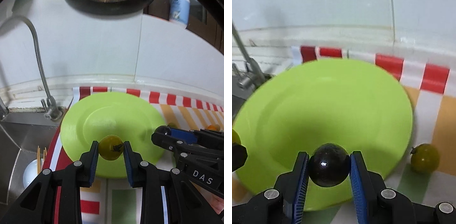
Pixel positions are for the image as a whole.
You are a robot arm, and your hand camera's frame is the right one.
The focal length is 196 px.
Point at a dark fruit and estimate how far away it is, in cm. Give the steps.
Location: (328, 168)
Endpoints: (313, 154), (346, 178)
Size in the image = sqrt((346 - 313)^2 + (178 - 154)^2) = 41 px
Physical size: about 2.5 cm
Depth = focal length * physical size / size in the image = 196 * 2.5 / 41 = 12.0 cm
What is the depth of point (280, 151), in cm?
21.5
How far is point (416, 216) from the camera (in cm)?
6.6
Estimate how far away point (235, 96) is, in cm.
35.9
